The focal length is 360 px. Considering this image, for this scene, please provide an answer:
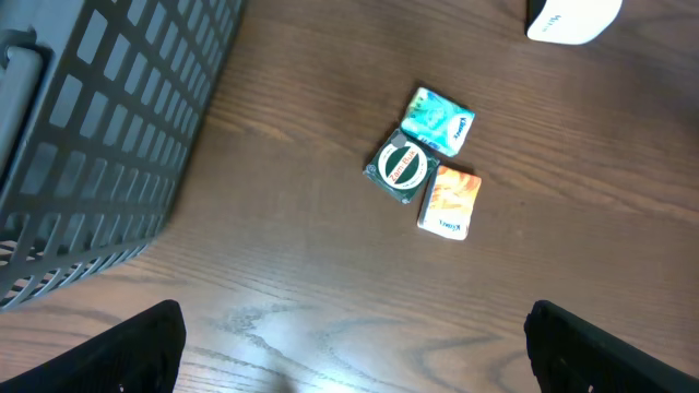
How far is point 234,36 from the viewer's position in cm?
42.0

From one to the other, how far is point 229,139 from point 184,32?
0.498ft

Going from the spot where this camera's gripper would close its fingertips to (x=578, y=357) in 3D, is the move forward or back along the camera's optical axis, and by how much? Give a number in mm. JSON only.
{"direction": "back", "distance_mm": 21}

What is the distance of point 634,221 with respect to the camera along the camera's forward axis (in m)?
0.45

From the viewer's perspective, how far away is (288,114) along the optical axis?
42.2cm

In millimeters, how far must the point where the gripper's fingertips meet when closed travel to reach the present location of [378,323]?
336

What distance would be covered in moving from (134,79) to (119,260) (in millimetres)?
166

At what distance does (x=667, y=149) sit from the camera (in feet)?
1.50

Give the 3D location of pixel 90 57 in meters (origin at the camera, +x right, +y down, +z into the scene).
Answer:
(-0.130, -0.069, 0.174)

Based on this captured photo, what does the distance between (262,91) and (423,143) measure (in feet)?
0.66

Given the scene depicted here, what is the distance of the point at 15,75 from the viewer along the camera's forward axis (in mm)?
144

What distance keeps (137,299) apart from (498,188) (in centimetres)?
44.0

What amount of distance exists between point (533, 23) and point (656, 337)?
1.370 ft

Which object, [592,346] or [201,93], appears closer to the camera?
[592,346]

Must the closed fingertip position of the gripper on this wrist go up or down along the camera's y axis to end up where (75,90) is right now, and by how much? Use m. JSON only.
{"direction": "up", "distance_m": 0.086}

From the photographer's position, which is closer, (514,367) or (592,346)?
(592,346)

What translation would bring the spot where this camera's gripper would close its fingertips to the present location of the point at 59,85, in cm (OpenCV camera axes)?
(-13.3, -8.4, 6.5)

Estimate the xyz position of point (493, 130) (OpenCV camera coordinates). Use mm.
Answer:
(176, -83, 441)

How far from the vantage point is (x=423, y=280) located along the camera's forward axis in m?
0.42

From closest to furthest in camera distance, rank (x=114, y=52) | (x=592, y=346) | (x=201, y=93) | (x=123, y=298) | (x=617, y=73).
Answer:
(x=592, y=346) < (x=114, y=52) < (x=201, y=93) < (x=123, y=298) < (x=617, y=73)

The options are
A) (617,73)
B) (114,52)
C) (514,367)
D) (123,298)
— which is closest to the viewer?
(114,52)

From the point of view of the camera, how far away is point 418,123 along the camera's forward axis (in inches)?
15.81

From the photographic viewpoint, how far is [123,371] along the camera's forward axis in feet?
0.24

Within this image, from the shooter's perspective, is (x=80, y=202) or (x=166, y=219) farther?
(x=166, y=219)

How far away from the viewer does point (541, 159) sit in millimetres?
443

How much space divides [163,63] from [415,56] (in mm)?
295

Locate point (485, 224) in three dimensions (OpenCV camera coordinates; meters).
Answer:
(0.162, 0.033, 0.430)
